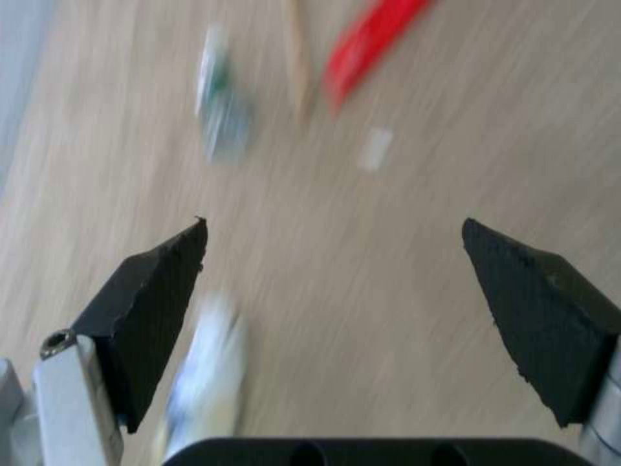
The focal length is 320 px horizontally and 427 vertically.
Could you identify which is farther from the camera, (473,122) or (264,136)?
(264,136)

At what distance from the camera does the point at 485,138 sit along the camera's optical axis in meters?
0.265

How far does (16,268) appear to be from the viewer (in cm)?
66.6

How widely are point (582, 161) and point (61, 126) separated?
952 mm

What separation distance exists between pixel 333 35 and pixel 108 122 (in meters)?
0.491

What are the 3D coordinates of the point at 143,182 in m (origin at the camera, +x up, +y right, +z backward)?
(0.062, -0.271, -0.505)

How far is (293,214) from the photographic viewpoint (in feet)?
1.126

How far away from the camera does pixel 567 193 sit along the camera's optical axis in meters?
0.227

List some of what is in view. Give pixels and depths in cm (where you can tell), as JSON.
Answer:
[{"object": "clear bottle", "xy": [220, 110]}, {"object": "red wrapper", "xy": [369, 38], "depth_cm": 32.9}, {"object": "crushed bottle", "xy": [206, 369], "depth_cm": 28.9}]

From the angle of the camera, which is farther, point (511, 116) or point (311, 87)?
point (311, 87)

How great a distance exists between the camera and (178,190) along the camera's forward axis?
0.454 metres

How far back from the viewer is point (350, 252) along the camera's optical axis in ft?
0.983

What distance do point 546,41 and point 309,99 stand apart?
0.229 metres

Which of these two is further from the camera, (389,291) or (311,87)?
(311,87)

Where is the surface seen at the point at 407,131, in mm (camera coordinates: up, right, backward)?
(74, 94, -301)

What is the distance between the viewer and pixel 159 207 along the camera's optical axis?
46.6 centimetres

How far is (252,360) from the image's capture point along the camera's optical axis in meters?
0.323

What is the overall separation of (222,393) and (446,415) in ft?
0.629
